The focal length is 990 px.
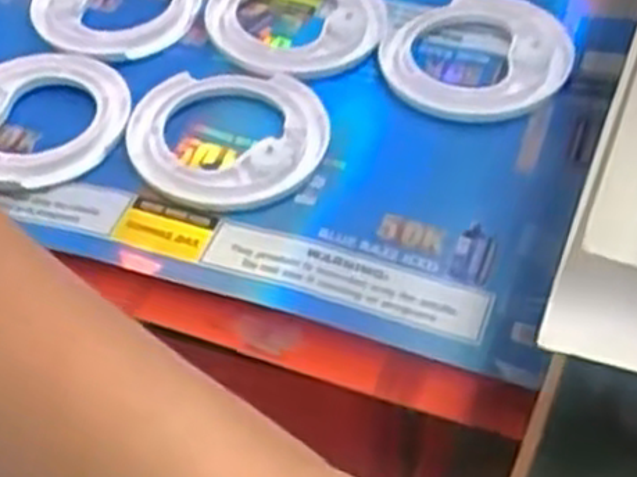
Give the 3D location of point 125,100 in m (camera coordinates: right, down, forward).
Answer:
(-0.139, -0.099, 0.704)

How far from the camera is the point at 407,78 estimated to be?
71.8 cm

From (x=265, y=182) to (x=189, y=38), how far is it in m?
0.17

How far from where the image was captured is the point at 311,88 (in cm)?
71.6

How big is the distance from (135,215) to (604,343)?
435 millimetres

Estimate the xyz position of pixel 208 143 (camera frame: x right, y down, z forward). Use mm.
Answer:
(-76, -66, 682)

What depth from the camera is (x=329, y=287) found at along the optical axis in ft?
1.95

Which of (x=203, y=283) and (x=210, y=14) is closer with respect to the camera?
(x=203, y=283)

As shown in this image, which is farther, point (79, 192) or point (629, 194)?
point (79, 192)

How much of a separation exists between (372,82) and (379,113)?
2.6 cm

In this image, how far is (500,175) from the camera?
660 millimetres

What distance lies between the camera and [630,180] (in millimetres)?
265

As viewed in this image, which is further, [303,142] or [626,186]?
[303,142]

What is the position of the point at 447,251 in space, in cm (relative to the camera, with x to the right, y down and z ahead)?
(7.9, 0.8, 61.9)

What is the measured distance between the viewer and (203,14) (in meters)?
0.75

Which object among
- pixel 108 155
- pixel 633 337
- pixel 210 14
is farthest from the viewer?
pixel 210 14

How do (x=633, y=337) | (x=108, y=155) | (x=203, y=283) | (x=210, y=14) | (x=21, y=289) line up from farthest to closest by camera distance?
(x=210, y=14), (x=108, y=155), (x=203, y=283), (x=21, y=289), (x=633, y=337)

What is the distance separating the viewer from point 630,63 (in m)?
0.31

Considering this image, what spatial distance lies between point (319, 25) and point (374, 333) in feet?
0.92

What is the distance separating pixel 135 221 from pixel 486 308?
229 mm

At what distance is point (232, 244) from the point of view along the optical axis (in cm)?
62.2

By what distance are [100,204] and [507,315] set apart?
0.27 m

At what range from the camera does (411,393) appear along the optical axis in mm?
558
